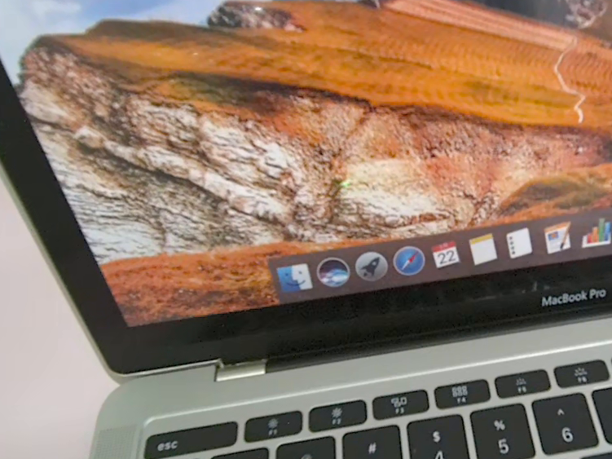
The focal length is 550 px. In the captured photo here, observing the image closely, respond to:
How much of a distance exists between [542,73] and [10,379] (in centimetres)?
19.6

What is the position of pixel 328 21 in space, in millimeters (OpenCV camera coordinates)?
(7, -46, 138)

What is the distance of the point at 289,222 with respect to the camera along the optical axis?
163mm

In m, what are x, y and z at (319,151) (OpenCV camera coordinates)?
(0.005, -0.019, 0.152)

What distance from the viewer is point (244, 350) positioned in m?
0.184

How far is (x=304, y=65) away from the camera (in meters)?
0.143

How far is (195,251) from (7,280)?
4.45 inches

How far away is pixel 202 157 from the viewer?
0.156 m

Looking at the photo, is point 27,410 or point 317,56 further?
point 27,410

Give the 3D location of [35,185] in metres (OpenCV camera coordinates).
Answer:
(-0.063, -0.009, 0.164)

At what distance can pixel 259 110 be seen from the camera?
0.149 meters

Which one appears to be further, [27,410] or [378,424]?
[27,410]

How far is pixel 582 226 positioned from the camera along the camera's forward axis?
15.4 cm

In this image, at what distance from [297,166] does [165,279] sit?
0.165 feet

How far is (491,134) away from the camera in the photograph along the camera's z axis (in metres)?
0.145

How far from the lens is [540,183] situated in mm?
150

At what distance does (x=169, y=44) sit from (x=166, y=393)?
0.097 m

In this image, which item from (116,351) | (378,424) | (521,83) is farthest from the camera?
(116,351)

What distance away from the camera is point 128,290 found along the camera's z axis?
176 mm

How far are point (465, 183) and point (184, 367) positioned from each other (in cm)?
10.5

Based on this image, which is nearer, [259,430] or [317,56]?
[317,56]

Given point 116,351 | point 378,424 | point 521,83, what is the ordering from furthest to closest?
1. point 116,351
2. point 378,424
3. point 521,83

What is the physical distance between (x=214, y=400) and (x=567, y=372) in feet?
0.359
